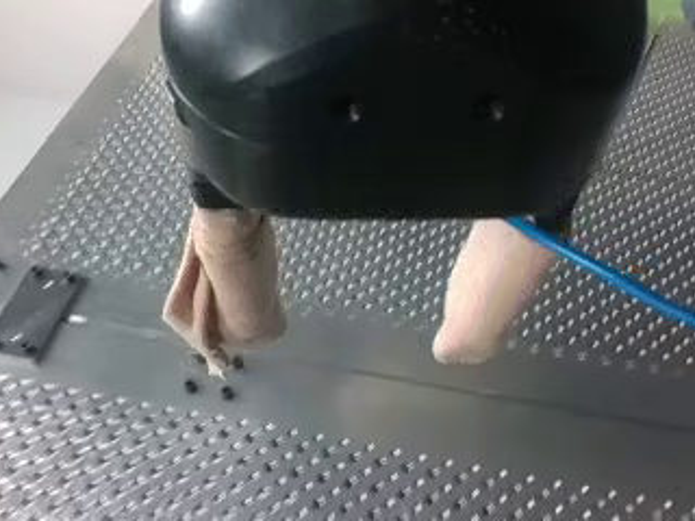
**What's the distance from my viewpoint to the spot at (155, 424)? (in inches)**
20 inches

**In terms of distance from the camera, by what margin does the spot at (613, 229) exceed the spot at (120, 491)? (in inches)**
9 inches

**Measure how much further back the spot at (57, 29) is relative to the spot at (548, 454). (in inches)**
46 inches

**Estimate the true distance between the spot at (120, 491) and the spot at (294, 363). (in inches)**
7 inches

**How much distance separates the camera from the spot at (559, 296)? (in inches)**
25 inches

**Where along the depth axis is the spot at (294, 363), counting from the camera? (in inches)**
22 inches

